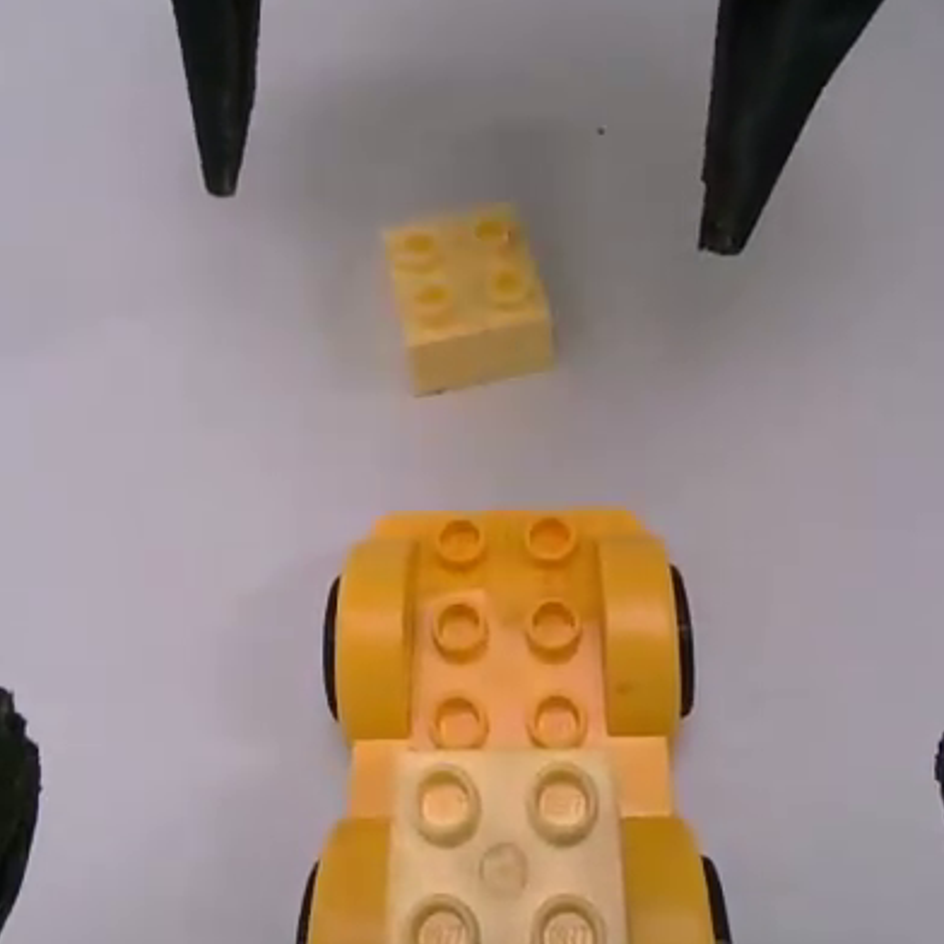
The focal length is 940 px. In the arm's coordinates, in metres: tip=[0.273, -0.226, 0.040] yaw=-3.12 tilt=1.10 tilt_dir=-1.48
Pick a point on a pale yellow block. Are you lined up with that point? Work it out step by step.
Pale yellow block: pixel (504, 839)
Where the gripper would land, going straight down: (516, 830)
Gap right in the picture ≈ -0.001 m
Gap up in the picture ≈ 0.000 m
Picture right, in the arm's axes = (cos(yaw), sin(yaw)) = (cos(-3.12), sin(-3.12)) = (-1.000, -0.022)
Picture up, in the arm's axes = (-sin(yaw), cos(yaw)) = (0.022, -1.000)
Move = gap right · picture right + gap up · picture up = -0.001 · (-1.000, -0.022) + 0.000 · (0.022, -1.000) = (0.001, 0.000) m
New position = tip + move = (0.273, -0.226) + (0.001, 0.000) = (0.274, -0.226) m
Length of the move = √(0.001² + 0.000²) = 0.001 m
Lined up (within 0.02 m)? 0.001 < 0.02, so yes
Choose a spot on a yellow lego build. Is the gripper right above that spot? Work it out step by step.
Yellow lego build: pixel (470, 304)
Where the gripper would land, going straight down: (516, 830)
Gap right in the picture ≈ -0.008 m
Gap up in the picture ≈ 0.111 m
Picture right, in the arm's axes = (cos(yaw), sin(yaw)) = (cos(-3.12), sin(-3.12)) = (-1.000, -0.022)
Picture up, in the arm's axes = (-sin(yaw), cos(yaw)) = (0.022, -1.000)
Move = gap right · picture right + gap up · picture up = -0.008 · (-1.000, -0.022) + 0.111 · (0.022, -1.000) = (0.010, -0.111) m
New position = tip + move = (0.273, -0.226) + (0.010, -0.111) = (0.283, -0.337) m
Length of the move = √(0.010² + (-0.111)²) = 0.111 m
Lined up (within 0.02 m)? 0.111 ≥ 0.02, so no
